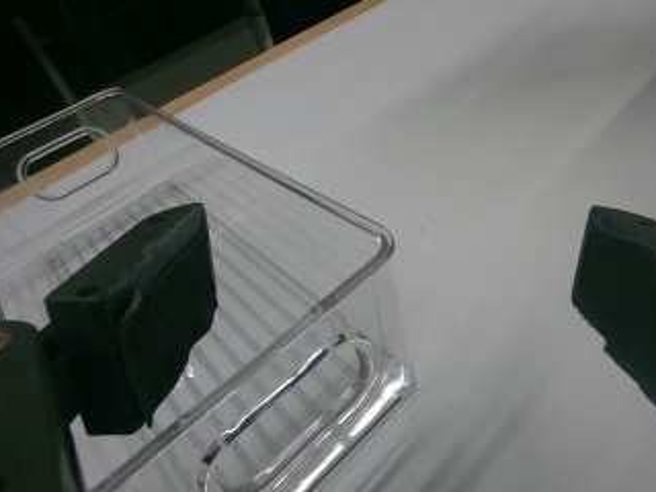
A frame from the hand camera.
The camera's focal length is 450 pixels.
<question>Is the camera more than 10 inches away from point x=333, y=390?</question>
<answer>no</answer>
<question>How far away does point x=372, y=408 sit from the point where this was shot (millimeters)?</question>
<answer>Depth: 165 millimeters.</answer>
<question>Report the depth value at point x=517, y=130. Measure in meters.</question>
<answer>Close to 0.275 meters.</answer>
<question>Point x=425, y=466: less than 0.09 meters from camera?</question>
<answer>no</answer>
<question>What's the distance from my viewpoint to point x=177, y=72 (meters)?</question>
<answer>It's about 1.691 meters away.</answer>
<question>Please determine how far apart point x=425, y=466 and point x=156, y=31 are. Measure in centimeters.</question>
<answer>Close to 185.0 centimeters.</answer>
